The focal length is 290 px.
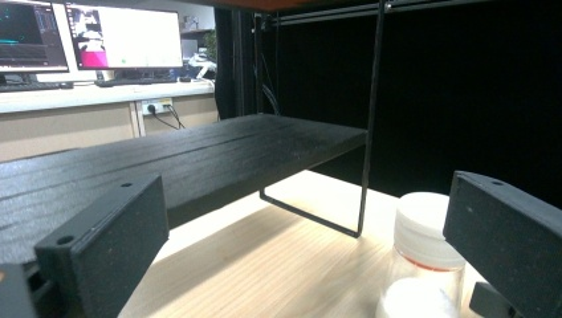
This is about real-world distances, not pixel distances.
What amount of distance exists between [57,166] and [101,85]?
1612 millimetres

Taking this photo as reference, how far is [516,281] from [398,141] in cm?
113.8

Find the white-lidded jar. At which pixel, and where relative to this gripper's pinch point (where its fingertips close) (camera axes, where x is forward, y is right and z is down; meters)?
[424,252], offset (0.095, 0.095, 0.060)

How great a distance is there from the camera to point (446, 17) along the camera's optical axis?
3.049ft

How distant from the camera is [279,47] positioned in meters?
1.422

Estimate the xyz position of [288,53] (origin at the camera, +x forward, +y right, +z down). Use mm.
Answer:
(1394, 36, -513)

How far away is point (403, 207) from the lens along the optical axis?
22.4 cm

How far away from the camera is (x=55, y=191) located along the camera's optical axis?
0.659 feet

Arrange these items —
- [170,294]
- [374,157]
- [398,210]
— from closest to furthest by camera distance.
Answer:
[398,210] < [170,294] < [374,157]

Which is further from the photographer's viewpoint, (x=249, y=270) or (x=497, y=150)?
(x=497, y=150)

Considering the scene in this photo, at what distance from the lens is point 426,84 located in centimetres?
101.5

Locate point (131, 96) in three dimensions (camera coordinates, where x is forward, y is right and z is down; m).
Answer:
(1.494, -0.776, -0.331)

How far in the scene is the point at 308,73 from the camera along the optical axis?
1343mm

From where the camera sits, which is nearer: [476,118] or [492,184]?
[492,184]

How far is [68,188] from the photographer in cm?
20.4

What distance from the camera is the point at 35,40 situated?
148.4 centimetres

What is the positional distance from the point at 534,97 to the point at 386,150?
48.3 cm

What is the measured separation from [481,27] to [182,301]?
3.525 feet
